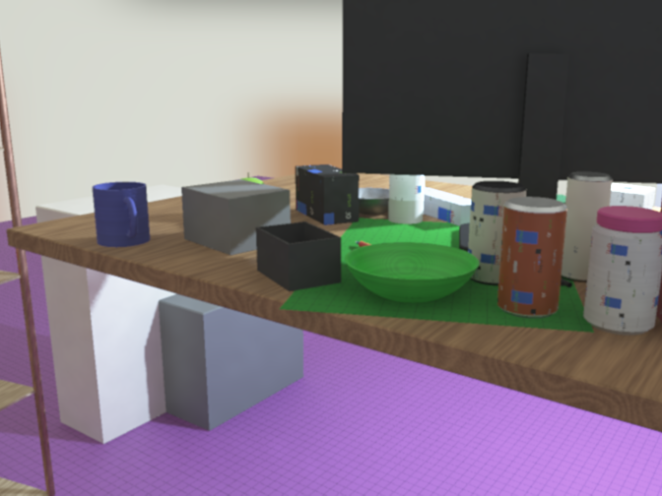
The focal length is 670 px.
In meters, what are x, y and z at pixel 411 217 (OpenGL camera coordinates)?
(0.138, 0.053, -1.144)

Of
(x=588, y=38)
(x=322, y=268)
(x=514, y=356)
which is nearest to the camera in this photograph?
(x=514, y=356)

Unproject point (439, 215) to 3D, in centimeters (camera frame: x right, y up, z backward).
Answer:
(19.2, 5.8, -117.6)

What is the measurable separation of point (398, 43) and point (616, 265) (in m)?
0.49

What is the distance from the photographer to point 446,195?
1.20 m

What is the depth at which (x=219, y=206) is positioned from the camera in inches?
37.57

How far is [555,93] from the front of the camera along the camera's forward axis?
928 mm

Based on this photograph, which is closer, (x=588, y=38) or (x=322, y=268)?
(x=322, y=268)

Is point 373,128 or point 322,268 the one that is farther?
point 373,128

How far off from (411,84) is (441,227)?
0.26m

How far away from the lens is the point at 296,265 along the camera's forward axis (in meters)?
0.80

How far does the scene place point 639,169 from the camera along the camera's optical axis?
958 mm

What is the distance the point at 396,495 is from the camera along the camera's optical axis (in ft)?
6.04

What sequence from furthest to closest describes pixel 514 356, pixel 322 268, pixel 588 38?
1. pixel 588 38
2. pixel 322 268
3. pixel 514 356

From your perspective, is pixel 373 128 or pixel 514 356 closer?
pixel 514 356

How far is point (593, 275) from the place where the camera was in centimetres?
67.5

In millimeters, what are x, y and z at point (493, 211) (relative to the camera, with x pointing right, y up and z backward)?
(194, 44, -795)

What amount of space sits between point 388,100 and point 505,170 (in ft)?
0.67

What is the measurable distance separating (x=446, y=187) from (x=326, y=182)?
1.521 feet

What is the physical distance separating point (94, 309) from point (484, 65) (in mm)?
1458

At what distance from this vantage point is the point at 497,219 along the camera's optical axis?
796mm

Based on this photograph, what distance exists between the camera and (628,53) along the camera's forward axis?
0.92m

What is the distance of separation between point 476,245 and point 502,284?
10.5 cm
